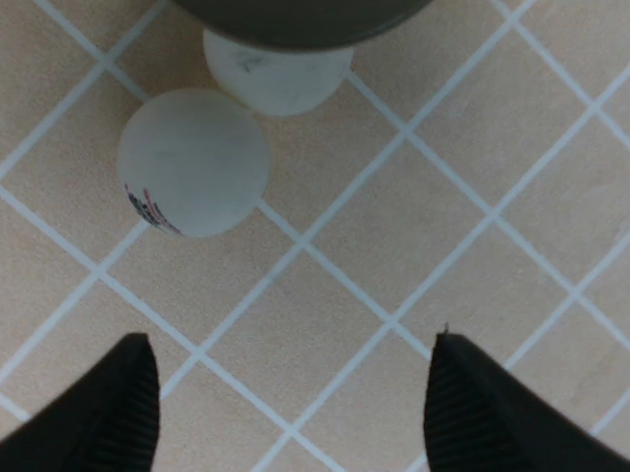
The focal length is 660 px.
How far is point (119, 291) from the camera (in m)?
0.197
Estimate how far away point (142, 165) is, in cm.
16.0
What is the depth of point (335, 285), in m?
0.205
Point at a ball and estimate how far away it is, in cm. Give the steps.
Position in the image: (194, 156)
Edge pixels: (117, 163), (268, 163)
Size in pixels = 268 − 117 = 151 px
True size ≈ 3.8 cm
Depth = focal length × true size / size in pixels = 660 × 3.8 / 151 = 16.6 cm
